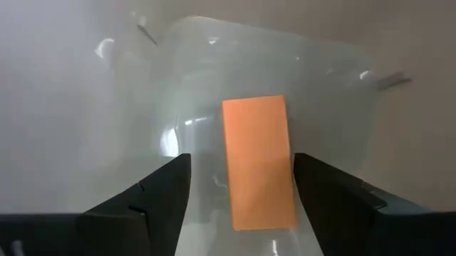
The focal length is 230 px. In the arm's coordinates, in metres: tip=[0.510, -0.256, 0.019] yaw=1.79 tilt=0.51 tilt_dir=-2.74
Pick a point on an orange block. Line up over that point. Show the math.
Orange block: pixel (257, 121)
Spot straight below the gripper: (249, 166)
Error right in the image ~ 0.003 m
Error up in the image ~ 0.020 m
Image right, in the arm's axes = (cos(yaw), sin(yaw)) = (cos(1.79), sin(1.79)) = (-0.217, 0.976)
Image up, in the arm's axes = (-sin(yaw), cos(yaw)) = (-0.976, -0.217)
Move = error right * image right + error up * image up = 0.003 * (-0.217, 0.976) + 0.020 * (-0.976, -0.217) = (-0.020, -0.001) m
New position = tip + move = (0.510, -0.256) + (-0.020, -0.001) = (0.490, -0.257) m
Distance to move = sqrt((-0.020)**2 + (-0.001)**2) = 0.02002 m
Lined up already (within 0.02 m)? 0.02002 >= 0.02, so no
